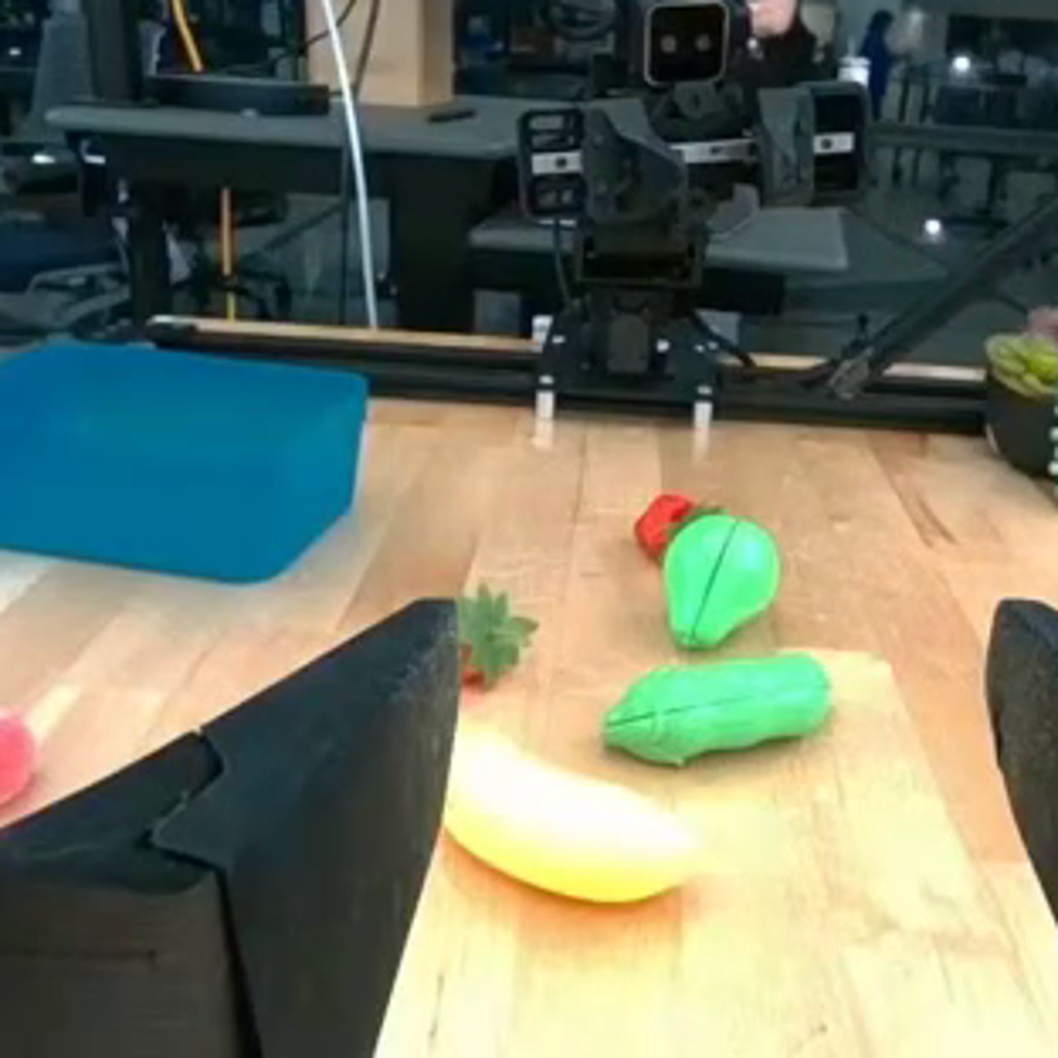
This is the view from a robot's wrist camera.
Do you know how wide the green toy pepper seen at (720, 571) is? I'd put it at 50 mm.
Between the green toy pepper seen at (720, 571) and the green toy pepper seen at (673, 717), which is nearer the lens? It's the green toy pepper seen at (673, 717).
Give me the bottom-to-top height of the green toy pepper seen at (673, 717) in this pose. It stands 27 mm high.
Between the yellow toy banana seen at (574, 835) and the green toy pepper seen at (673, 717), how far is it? approx 75 mm
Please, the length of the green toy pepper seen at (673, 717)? Best guess, 82 mm.
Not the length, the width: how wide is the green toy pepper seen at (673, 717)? I'd put it at 30 mm.
